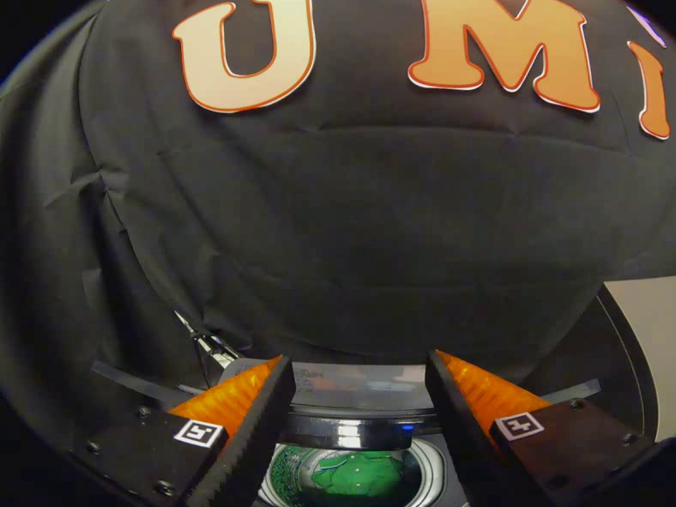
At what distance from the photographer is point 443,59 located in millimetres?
308

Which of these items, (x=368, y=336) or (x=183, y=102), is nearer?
(x=183, y=102)

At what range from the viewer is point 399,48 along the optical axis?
31.1 centimetres

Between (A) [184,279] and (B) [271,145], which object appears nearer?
(B) [271,145]

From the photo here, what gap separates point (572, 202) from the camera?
0.408 m

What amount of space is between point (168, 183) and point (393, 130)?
1.766ft

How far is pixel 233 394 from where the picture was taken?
103 millimetres

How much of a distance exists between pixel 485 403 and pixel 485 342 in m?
0.781

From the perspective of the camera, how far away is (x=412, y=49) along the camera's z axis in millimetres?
308

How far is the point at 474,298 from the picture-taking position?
61.3 centimetres

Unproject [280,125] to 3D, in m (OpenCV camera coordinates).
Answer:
(-0.110, -0.265, 0.446)

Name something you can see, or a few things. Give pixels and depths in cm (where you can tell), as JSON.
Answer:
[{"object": "lid", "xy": [359, 387]}, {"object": "black cloth wall", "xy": [350, 224], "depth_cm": 55.6}]

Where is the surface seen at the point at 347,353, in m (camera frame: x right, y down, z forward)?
(0.025, 0.377, 0.859)

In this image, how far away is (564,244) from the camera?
470 mm

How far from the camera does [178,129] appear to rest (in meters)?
0.476

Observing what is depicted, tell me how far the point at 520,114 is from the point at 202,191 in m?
0.686

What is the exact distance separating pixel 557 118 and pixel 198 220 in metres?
0.841

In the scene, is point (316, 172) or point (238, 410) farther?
point (316, 172)
